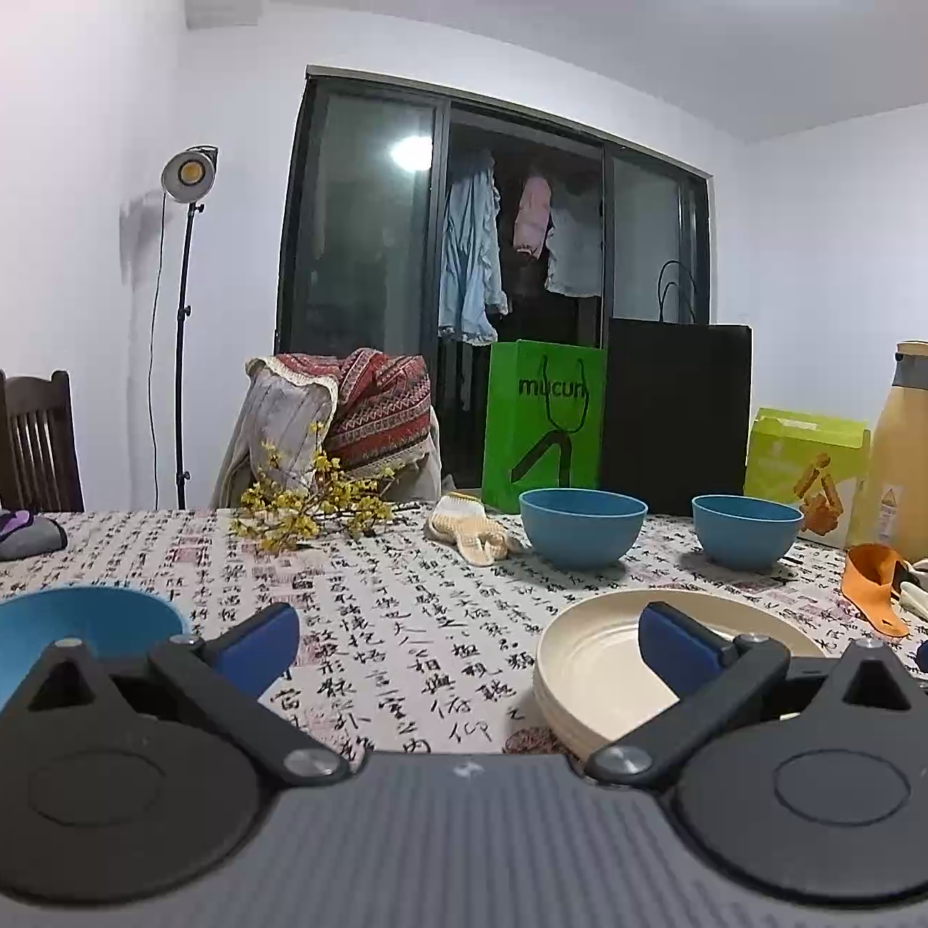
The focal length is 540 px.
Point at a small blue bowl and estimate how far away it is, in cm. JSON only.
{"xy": [583, 530], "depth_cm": 55.5}
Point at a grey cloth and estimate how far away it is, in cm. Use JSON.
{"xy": [16, 536], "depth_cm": 48.5}
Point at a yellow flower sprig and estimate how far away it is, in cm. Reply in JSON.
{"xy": [298, 517], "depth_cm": 62.6}
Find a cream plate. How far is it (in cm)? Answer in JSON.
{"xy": [595, 691], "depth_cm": 31.0}
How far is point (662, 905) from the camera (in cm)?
3.5
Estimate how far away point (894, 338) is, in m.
2.098
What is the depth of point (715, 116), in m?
2.614
